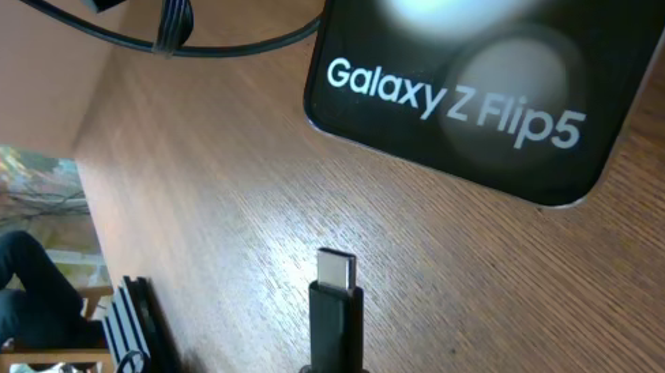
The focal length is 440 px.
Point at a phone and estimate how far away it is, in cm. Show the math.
Pixel: (476, 78)
Edge pixels: (305, 95), (637, 95)
Apparent size = 637 − 305 = 332 px
Actual size ≈ 7.1 cm
Distance = focal length × actual size ÷ apparent size = 440 × 7.1 ÷ 332 = 9.4 cm
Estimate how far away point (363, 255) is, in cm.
25.0
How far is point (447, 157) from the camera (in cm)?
9.5
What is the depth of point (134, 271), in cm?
44.9
